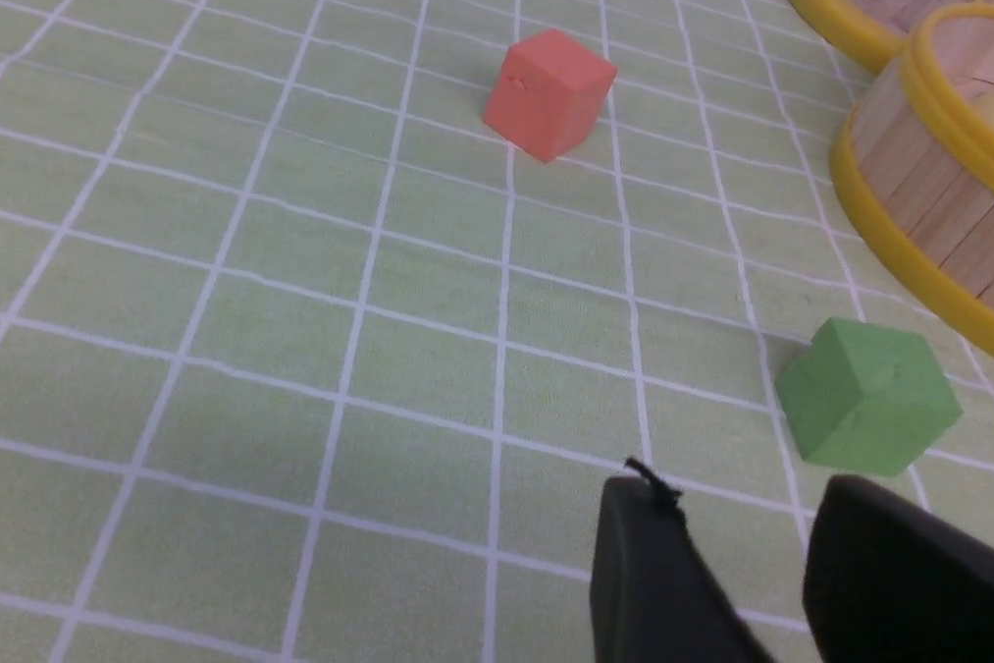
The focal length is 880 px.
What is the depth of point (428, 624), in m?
0.22
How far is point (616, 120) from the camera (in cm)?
40.8
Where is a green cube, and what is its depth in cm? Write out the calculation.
Position in the image: (867, 395)
Opposite edges: (800, 456), (925, 340)
Size in the image = √((925 - 800)² + (456 - 340)²) = 171 px
True size ≈ 5.4 cm
Distance from the camera = focal length × true size / size in the image = 880 × 5.4 / 171 = 27.8 cm
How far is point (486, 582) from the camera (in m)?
0.23
